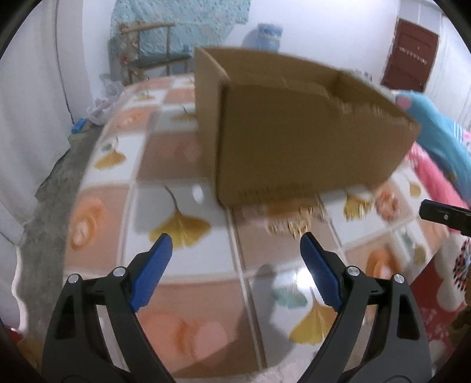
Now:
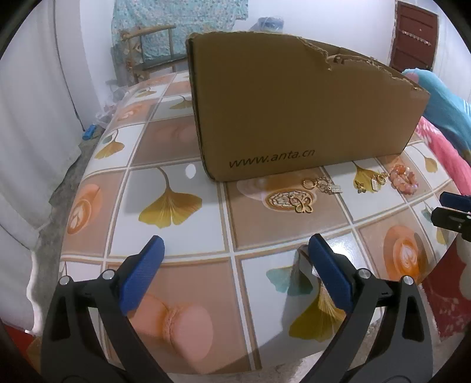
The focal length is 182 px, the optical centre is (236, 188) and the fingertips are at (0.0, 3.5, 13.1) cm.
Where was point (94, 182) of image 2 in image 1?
[96, 196]
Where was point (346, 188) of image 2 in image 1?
[337, 216]
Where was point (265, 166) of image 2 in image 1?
[268, 195]
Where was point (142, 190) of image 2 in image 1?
[150, 210]
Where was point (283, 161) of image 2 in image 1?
[285, 191]
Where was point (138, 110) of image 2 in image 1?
[138, 117]
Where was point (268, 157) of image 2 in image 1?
[272, 189]
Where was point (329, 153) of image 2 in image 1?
[325, 184]
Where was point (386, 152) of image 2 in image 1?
[374, 181]
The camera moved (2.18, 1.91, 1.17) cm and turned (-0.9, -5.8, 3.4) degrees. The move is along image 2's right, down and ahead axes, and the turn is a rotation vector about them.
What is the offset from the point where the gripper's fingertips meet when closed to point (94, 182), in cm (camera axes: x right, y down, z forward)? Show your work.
In image 1: (96, 196)
Lens distortion: too large to triangulate
Estimated depth ≈ 14.7 cm
Right of the camera ≈ -15.0 cm
Down from the camera ≈ -0.6 cm
From the fingertips = (right, down, depth) - fingertips = (-15.0, -0.6, 14.7) - (0.0, 3.5, 13.1) = (-15.0, -4.1, 1.6) cm
If I closed now, would that point be between the fingertips? no
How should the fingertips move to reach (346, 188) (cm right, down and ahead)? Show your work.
In image 1: (337, 216)
Lens distortion: too large to triangulate
Estimated depth ≈ 14.6 cm
Right of the camera ≈ 10.2 cm
Down from the camera ≈ 0.0 cm
From the fingertips = (right, down, depth) - fingertips = (10.2, 0.0, 14.6) - (0.0, 3.5, 13.1) = (10.2, -3.5, 1.5) cm
If I closed now, would that point be between the fingertips? no
